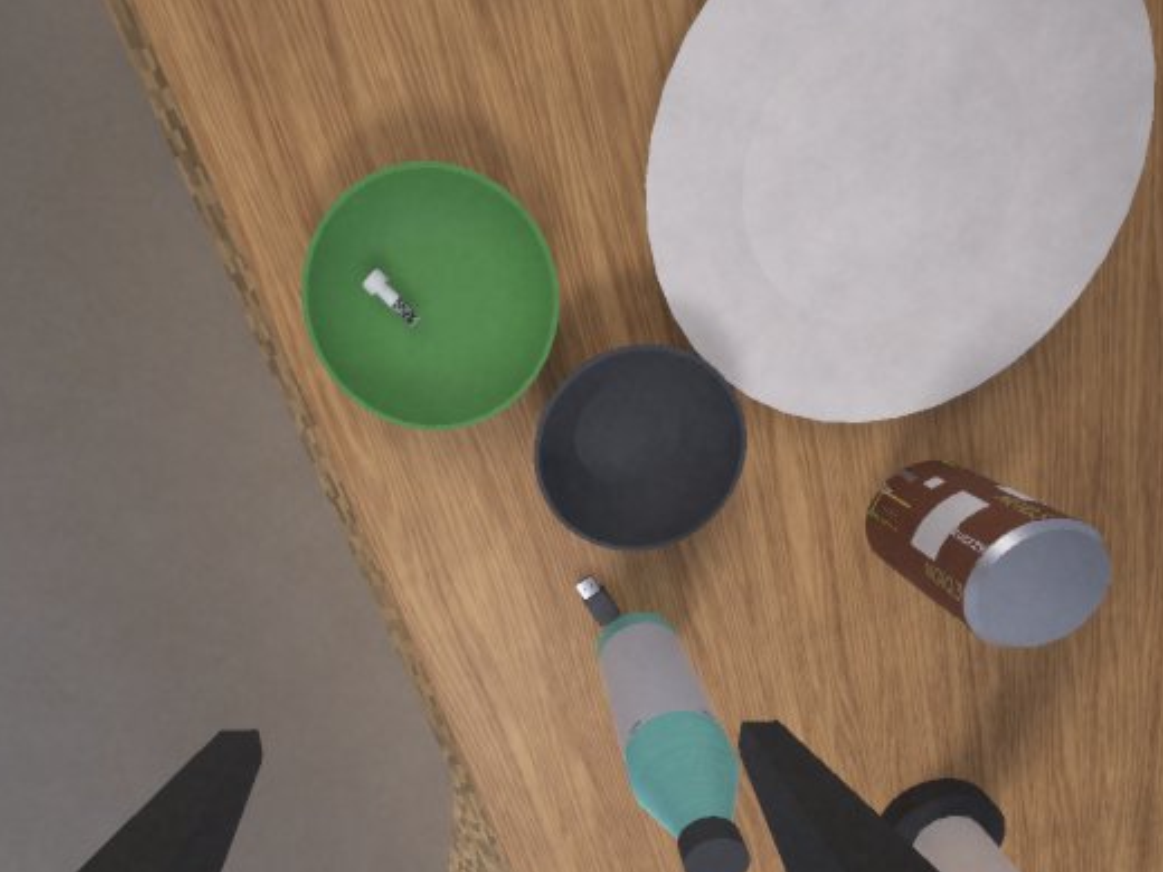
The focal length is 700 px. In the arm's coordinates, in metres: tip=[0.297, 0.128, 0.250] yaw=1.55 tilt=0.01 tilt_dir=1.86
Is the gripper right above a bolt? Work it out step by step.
Bolt: pixel (388, 294)
Where the gripper would land: (493, 416)
Error right in the picture ≈ -0.057 m
Error up in the picture ≈ 0.072 m
Picture right, in the arm's axes = (cos(yaw), sin(yaw)) = (cos(1.55), sin(1.55)) = (0.021, 1.000)
Picture up, in the arm's axes = (-sin(yaw), cos(yaw)) = (-1.000, 0.021)
Move = error right × picture right + error up × picture up = -0.057 × (0.021, 1.000) + 0.072 × (-1.000, 0.021) = (-0.073, -0.055) m
Goal = tip + move = (0.297, 0.128) + (-0.073, -0.055) = (0.224, 0.073) m
Distance to move = √((-0.073)² + (-0.055)²) = 0.091 m
Lined up (within 0.02 m)? 0.091 ≥ 0.02, so no
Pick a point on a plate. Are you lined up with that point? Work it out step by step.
Plate: pixel (891, 186)
Where the gripper would land: (493, 416)
Error right in the picture ≈ 0.215 m
Error up in the picture ≈ 0.125 m
Picture right, in the arm's axes = (cos(yaw), sin(yaw)) = (cos(1.55), sin(1.55)) = (0.021, 1.000)
Picture up, in the arm's axes = (-sin(yaw), cos(yaw)) = (-1.000, 0.021)
Move = error right × picture right + error up × picture up = 0.215 × (0.021, 1.000) + 0.125 × (-1.000, 0.021) = (-0.120, 0.218) m
Goal = tip + move = (0.297, 0.128) + (-0.120, 0.218) = (0.177, 0.346) m
Distance to move = √((-0.120)² + 0.218²) = 0.249 m
Lined up (within 0.02 m)? 0.249 ≥ 0.02, so no
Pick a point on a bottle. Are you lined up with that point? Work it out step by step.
Bottle: pixel (674, 745)
Where the gripper would land: (493, 416)
Error right in the picture ≈ 0.089 m
Error up in the picture ≈ -0.138 m
Picture right, in the arm's axes = (cos(yaw), sin(yaw)) = (cos(1.55), sin(1.55)) = (0.021, 1.000)
Picture up, in the arm's axes = (-sin(yaw), cos(yaw)) = (-1.000, 0.021)
Move = error right × picture right + error up × picture up = 0.089 × (0.021, 1.000) + (-0.138) × (-1.000, 0.021) = (0.140, 0.086) m
Goal = tip + move = (0.297, 0.128) + (0.140, 0.086) = (0.437, 0.214) m
Distance to move = √(0.140² + 0.086²) = 0.164 m
Lined up (within 0.02 m)? 0.164 ≥ 0.02, so no
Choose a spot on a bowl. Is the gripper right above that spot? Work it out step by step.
Bowl: pixel (446, 282)
Where the gripper would land: (493, 416)
Error right in the picture ≈ -0.026 m
Error up in the picture ≈ 0.076 m
Picture right, in the arm's axes = (cos(yaw), sin(yaw)) = (cos(1.55), sin(1.55)) = (0.021, 1.000)
Picture up, in the arm's axes = (-sin(yaw), cos(yaw)) = (-1.000, 0.021)
Move = error right × picture right + error up × picture up = -0.026 × (0.021, 1.000) + 0.076 × (-1.000, 0.021) = (-0.077, -0.024) m
Goal = tip + move = (0.297, 0.128) + (-0.077, -0.024) = (0.220, 0.104) m
Distance to move = √((-0.077)² + (-0.024)²) = 0.081 m
Lined up (within 0.02 m)? 0.081 ≥ 0.02, so no
